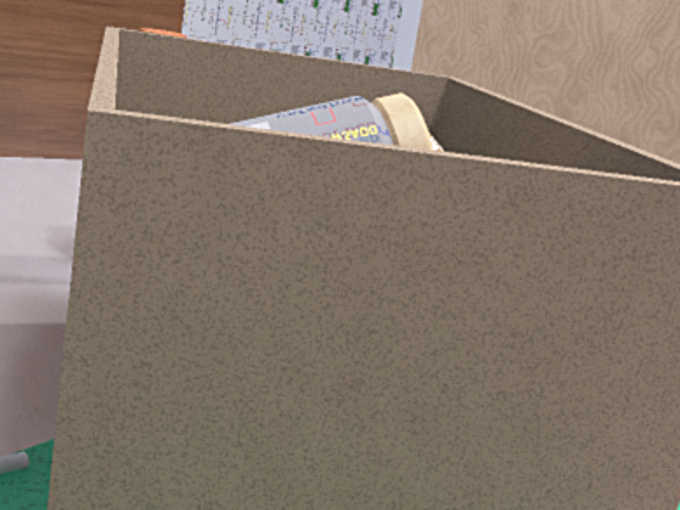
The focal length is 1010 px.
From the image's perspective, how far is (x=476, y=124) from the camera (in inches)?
20.75

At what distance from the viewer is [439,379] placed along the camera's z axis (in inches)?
11.89

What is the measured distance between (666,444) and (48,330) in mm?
360

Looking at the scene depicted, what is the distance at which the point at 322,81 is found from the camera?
0.565 meters

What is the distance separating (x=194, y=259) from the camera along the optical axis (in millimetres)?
276

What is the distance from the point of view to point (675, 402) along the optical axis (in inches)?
12.66

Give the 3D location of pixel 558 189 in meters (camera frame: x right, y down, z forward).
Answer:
(0.063, -0.019, 0.292)

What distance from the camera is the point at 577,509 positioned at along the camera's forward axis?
32.6 cm

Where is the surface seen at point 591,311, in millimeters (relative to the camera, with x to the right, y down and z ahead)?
(76, 17, 306)

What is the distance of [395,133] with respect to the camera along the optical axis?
39.7cm

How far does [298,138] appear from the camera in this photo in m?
0.272

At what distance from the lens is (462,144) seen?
1.788 feet

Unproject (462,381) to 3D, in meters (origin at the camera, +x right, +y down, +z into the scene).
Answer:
(0.037, 0.038, 0.304)
